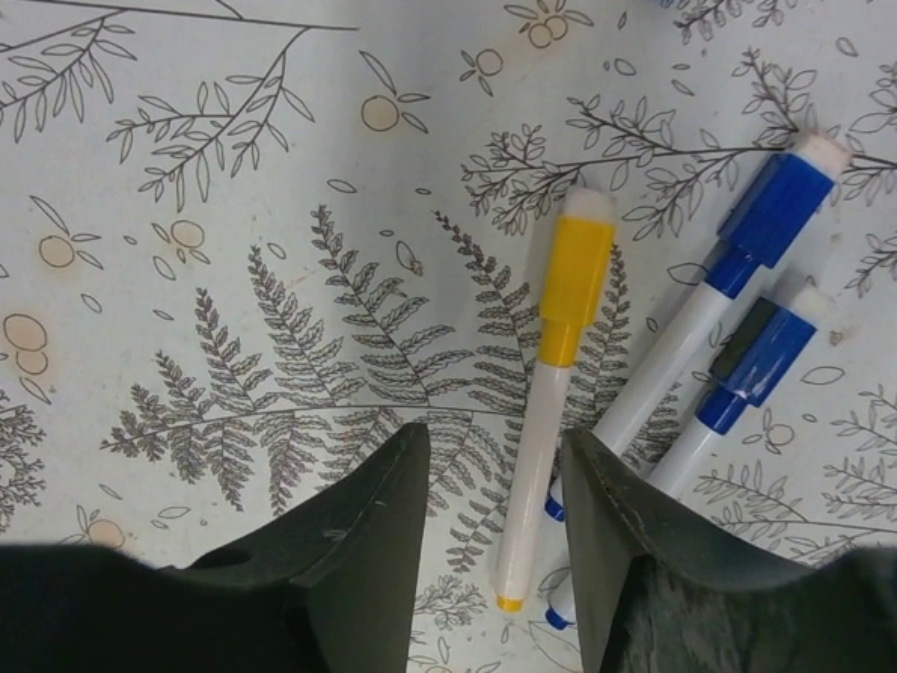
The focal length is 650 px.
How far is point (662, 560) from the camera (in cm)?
7.2
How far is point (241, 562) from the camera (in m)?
0.071
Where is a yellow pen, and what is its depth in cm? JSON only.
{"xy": [587, 222], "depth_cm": 15.0}
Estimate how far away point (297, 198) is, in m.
0.156
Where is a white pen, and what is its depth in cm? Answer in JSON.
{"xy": [786, 192], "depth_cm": 14.4}
